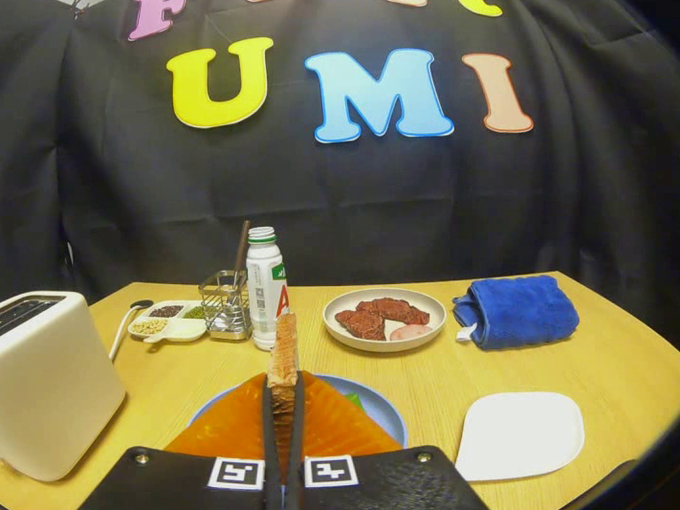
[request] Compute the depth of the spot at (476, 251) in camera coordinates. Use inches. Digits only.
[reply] 30.8
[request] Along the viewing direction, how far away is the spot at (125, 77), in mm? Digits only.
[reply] 651
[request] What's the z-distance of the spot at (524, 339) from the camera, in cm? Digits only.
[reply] 38.6
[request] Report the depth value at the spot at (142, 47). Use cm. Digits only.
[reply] 63.8
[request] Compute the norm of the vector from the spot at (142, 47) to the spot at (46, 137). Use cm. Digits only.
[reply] 47.4
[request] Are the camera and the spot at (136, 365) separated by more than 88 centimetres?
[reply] No.
